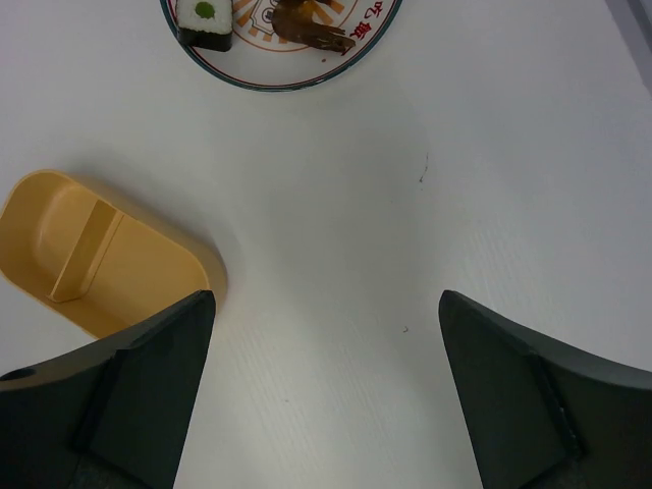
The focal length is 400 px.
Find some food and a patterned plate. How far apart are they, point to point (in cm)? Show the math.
Food: at (205, 20), depth ≈ 29.8 cm
Patterned plate: at (266, 63), depth ≈ 32.3 cm
Offset across the image ≈ 4.7 cm
Depth offset = 32.3 - 29.8 = 2.5 cm
Total distance = sqrt(offset across the image^2 + depth offset^2) = sqrt(4.7^2 + 2.5^2) = 5.3 cm
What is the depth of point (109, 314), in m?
0.349
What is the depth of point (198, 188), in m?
0.341
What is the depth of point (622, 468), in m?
0.061
